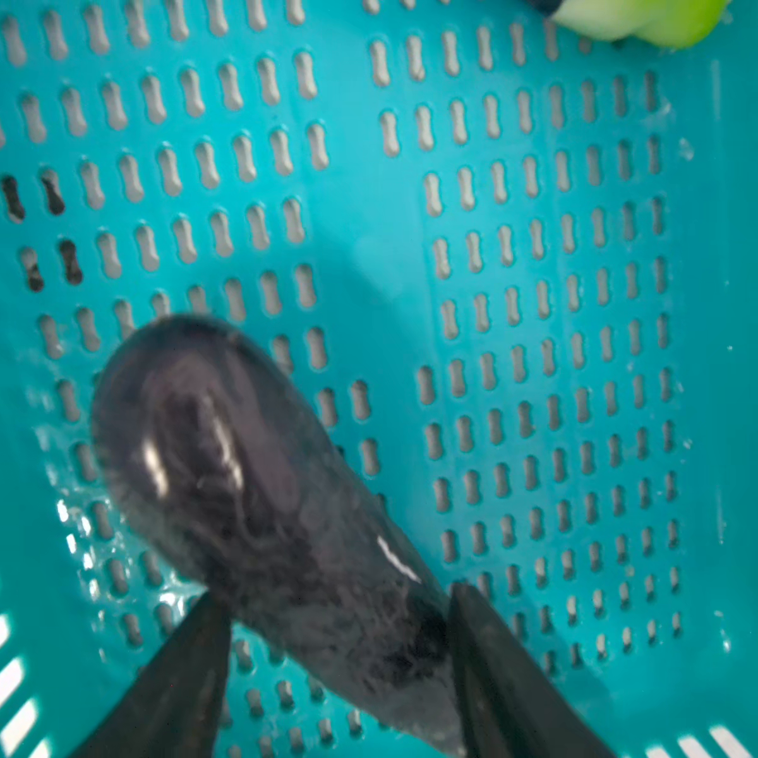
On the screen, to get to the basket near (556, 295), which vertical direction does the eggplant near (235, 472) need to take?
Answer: up
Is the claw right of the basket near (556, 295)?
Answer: No
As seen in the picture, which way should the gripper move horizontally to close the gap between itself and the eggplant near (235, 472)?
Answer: left
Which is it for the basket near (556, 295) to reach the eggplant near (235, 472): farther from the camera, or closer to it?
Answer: closer
